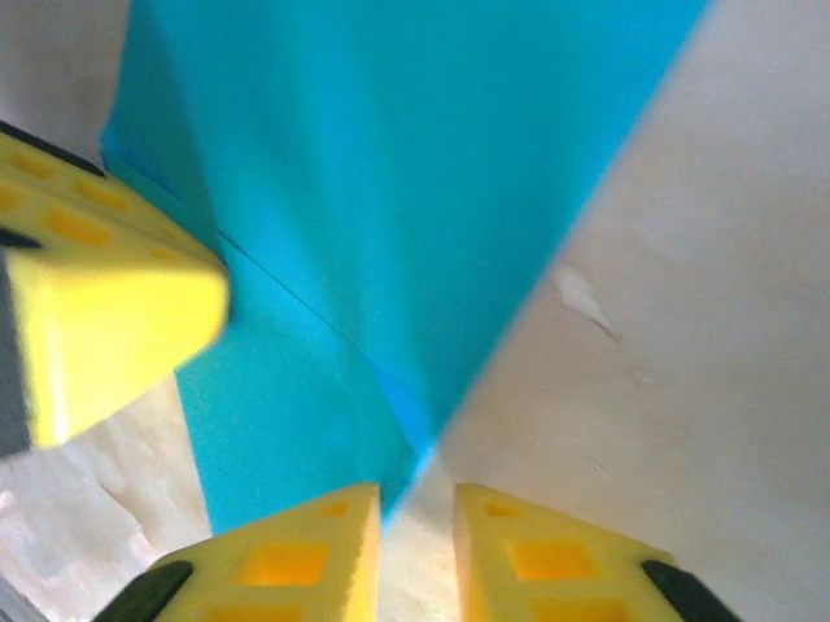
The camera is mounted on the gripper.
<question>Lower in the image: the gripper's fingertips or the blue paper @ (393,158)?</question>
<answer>the gripper's fingertips</answer>
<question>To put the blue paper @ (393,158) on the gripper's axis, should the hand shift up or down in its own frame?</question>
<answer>up</answer>
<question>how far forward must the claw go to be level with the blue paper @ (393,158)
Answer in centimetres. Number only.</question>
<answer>1.9</answer>
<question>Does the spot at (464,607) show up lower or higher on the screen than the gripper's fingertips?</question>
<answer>lower</answer>
